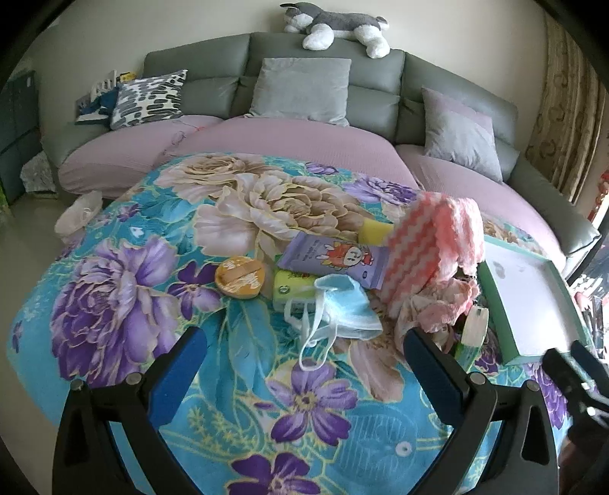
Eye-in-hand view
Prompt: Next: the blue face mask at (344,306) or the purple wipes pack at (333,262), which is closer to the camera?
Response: The blue face mask.

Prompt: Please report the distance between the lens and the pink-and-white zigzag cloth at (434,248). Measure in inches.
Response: 8.0 inches.

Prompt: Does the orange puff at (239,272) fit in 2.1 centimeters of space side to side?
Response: Nope.

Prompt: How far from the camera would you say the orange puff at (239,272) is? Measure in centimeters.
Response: 22.9 centimeters.

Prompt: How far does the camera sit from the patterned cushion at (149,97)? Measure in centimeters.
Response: 71.9 centimeters.

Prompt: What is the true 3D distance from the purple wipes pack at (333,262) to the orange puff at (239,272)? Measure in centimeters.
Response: 9.3 centimeters.

